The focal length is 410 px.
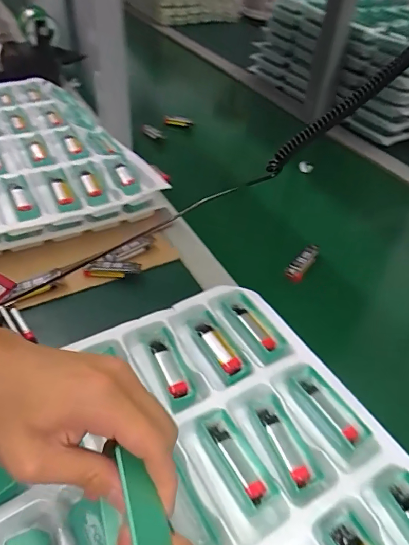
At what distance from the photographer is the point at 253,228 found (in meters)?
0.976

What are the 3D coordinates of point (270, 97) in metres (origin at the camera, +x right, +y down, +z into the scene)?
(0.162, -0.427, 0.996)

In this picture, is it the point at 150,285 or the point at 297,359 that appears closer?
the point at 297,359

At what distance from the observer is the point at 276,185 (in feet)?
2.747

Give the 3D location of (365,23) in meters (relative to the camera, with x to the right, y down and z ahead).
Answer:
(0.280, -0.433, 0.710)

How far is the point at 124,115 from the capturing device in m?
0.780

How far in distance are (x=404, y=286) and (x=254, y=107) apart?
0.584m

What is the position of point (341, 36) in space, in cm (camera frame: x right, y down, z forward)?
(25.6, -43.8, 75.8)

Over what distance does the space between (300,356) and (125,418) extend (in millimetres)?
236

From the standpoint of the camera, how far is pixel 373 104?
73.1 cm

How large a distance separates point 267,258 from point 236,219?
0.129 m

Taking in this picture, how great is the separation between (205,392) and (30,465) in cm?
18.9

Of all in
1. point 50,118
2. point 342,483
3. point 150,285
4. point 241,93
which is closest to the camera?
point 342,483

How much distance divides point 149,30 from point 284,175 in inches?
34.28

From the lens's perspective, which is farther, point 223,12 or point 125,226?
point 223,12

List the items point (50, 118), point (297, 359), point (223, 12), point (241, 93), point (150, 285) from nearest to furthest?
point (297, 359) → point (150, 285) → point (50, 118) → point (241, 93) → point (223, 12)

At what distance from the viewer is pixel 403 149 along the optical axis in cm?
79.0

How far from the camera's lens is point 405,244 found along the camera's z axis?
0.840 metres

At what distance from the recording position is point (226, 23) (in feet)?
4.522

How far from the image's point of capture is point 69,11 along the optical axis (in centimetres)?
188.3

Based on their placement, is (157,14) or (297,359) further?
(157,14)

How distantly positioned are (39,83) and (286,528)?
802mm

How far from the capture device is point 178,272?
507mm
